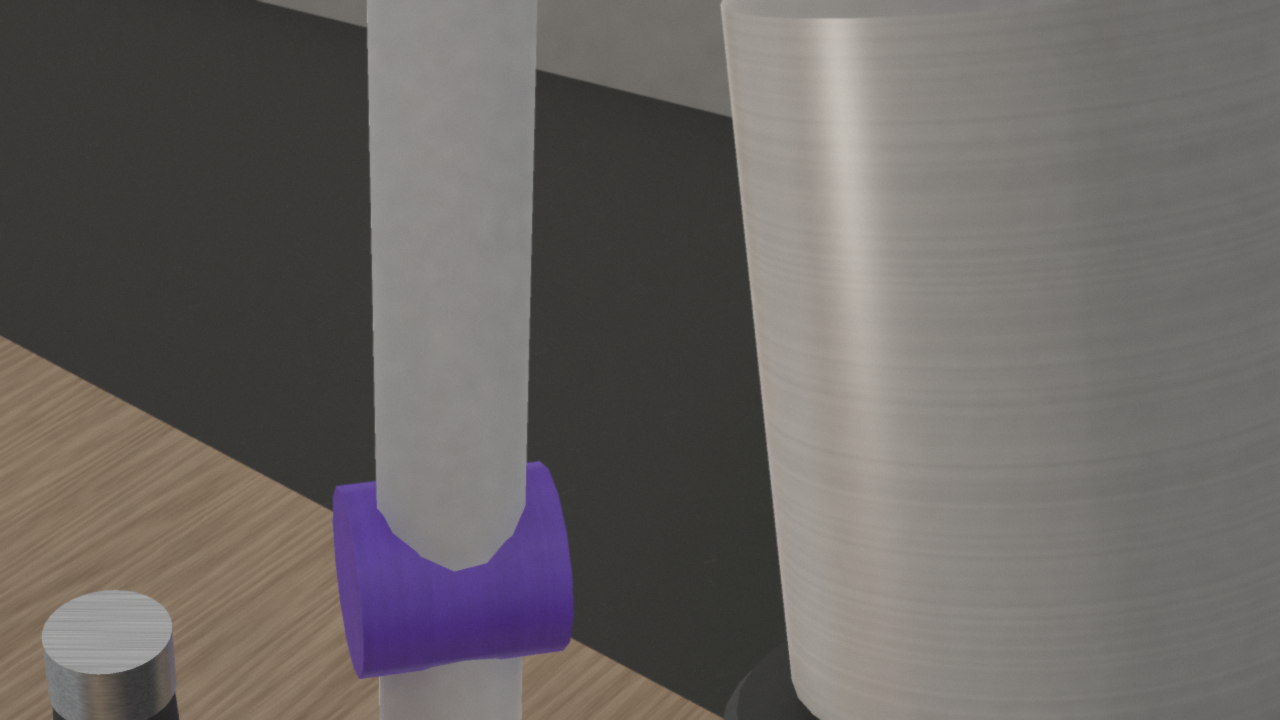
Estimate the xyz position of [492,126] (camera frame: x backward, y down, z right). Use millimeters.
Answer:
(-619, -58, -36)

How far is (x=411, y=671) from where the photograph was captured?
0.72 meters

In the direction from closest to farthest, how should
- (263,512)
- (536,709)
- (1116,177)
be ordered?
(1116,177) < (536,709) < (263,512)

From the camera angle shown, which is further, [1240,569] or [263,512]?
[263,512]

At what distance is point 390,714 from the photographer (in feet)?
2.42

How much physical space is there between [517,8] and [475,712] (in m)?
0.23

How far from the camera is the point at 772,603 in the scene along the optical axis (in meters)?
2.36

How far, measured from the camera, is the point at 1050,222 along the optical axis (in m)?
0.22

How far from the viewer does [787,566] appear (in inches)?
9.97

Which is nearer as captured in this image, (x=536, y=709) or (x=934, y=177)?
(x=934, y=177)

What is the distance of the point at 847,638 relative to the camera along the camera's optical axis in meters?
0.24

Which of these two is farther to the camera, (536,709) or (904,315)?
(536,709)

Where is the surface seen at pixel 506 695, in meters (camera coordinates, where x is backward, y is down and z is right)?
(-0.735, 0.099, -0.039)

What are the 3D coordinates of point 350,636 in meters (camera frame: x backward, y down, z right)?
(-0.725, 0.080, -0.084)

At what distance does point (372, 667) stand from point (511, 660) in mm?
46

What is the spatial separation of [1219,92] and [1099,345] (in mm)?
25

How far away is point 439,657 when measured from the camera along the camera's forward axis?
707mm

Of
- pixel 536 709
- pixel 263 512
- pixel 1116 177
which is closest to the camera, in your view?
pixel 1116 177

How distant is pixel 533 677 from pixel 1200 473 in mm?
708

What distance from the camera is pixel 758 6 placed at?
23.3 centimetres

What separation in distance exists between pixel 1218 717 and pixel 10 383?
88.7cm

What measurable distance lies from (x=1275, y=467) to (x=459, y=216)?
41.3 centimetres

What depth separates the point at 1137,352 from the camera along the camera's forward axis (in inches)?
8.83
